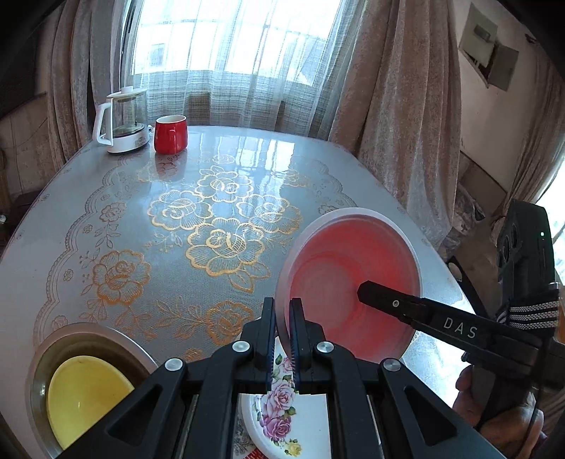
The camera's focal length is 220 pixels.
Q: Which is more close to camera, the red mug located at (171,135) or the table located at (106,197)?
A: The table
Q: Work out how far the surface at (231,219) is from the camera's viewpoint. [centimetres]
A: Approximately 34.1 centimeters
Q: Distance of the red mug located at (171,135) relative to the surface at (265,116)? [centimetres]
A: Approximately 60.8 centimeters
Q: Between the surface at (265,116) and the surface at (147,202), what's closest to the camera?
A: The surface at (147,202)
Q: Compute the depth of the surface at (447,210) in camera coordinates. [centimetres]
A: Approximately 109.9 centimeters
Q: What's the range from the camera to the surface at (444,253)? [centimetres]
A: Approximately 162.7 centimeters
